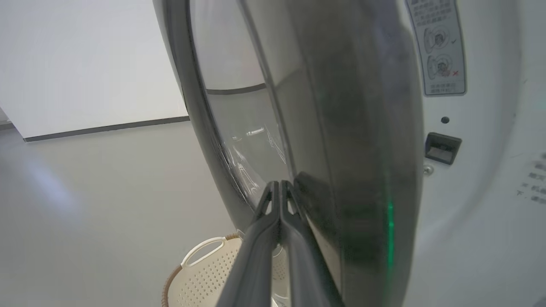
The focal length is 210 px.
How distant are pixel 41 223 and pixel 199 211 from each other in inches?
23.58

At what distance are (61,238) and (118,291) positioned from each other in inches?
13.90

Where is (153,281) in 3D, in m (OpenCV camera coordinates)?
(-0.302, 0.336, 0.521)

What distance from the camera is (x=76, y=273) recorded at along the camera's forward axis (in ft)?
1.797

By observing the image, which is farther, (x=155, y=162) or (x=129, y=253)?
(x=155, y=162)

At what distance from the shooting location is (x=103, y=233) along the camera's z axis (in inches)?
26.07

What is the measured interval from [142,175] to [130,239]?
36.8 centimetres

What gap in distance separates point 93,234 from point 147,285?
31.9cm

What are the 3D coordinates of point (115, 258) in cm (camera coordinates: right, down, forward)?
(-45.1, 31.2, 58.5)

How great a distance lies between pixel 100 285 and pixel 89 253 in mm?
142

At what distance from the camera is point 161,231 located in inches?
25.82

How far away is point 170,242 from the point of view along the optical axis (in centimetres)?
61.7

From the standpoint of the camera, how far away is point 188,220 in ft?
2.263

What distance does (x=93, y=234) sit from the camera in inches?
26.23

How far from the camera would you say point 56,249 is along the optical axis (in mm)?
619

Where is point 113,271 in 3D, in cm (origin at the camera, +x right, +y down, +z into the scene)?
(-43.4, 33.2, 55.1)

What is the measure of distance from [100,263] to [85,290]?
7.4cm

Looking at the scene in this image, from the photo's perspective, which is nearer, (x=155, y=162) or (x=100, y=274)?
(x=100, y=274)

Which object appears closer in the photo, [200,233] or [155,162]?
[200,233]

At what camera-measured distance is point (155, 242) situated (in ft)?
2.039

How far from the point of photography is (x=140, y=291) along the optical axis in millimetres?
501
